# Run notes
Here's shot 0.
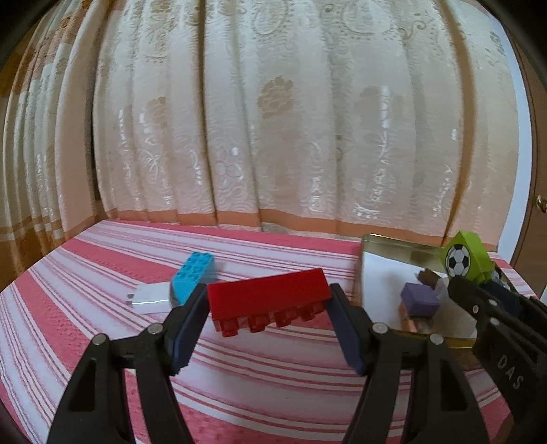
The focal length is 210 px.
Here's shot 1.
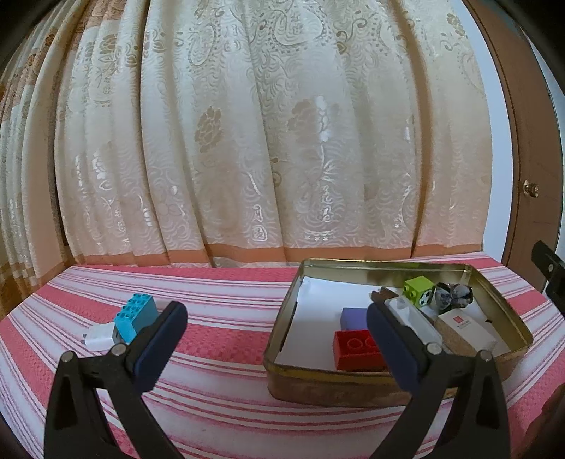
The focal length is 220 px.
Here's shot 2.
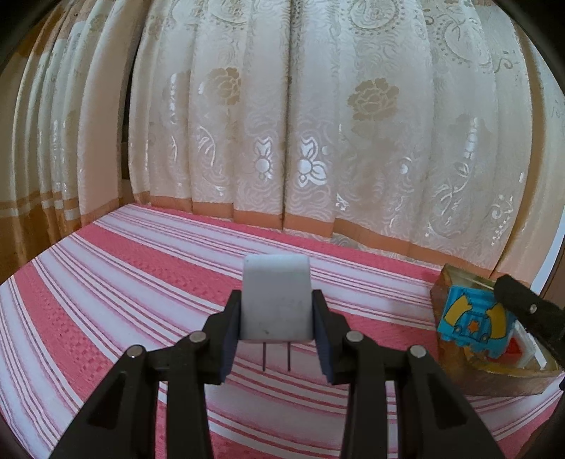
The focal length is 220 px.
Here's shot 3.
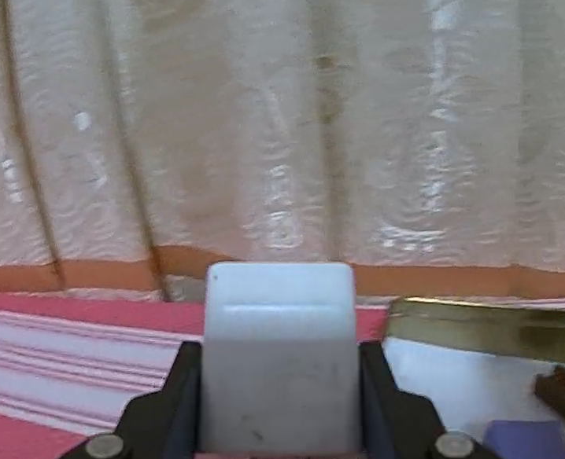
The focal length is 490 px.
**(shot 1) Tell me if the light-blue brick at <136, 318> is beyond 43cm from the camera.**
no

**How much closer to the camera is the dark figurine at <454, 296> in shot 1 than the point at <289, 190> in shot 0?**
19.7cm

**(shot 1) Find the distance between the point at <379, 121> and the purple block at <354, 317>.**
~33.4cm

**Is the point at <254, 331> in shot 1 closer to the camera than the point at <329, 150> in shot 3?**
yes

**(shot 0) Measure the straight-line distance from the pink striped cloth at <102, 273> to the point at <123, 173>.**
~27.2cm

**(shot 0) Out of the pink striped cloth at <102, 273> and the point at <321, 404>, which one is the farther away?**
the pink striped cloth at <102, 273>

